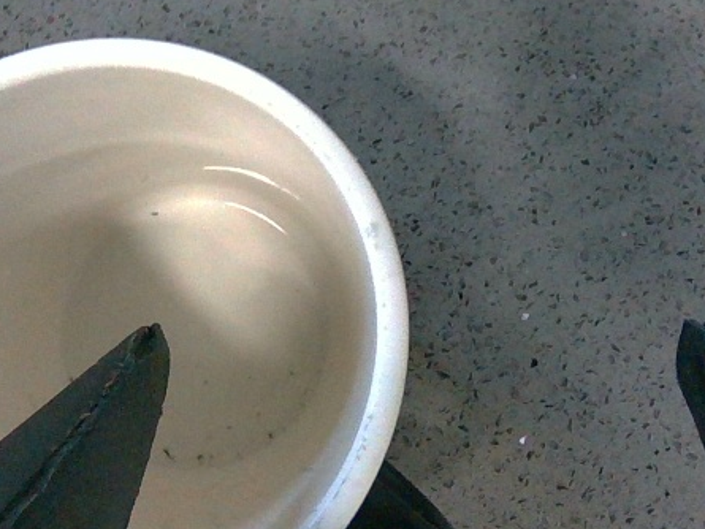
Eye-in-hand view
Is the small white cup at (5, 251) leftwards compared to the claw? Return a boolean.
True
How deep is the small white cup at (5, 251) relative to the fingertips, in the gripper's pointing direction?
40 mm.
